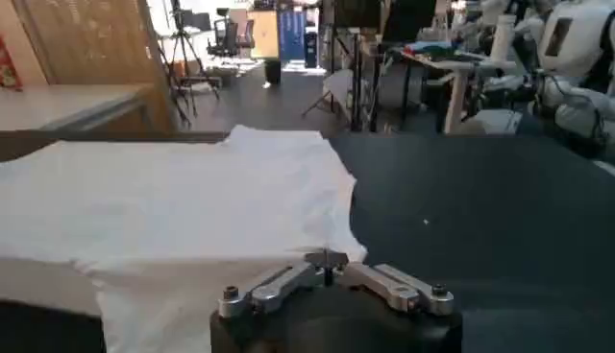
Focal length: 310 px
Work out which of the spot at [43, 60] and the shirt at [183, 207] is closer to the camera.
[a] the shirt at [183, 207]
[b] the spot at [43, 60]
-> [a]
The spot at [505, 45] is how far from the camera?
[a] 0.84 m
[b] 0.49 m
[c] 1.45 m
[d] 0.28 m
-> [c]
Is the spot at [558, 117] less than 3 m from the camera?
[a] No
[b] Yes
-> [b]
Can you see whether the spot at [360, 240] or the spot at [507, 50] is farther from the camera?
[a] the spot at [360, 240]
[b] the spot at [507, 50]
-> [b]
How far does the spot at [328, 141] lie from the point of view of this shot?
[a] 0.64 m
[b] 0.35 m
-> [a]
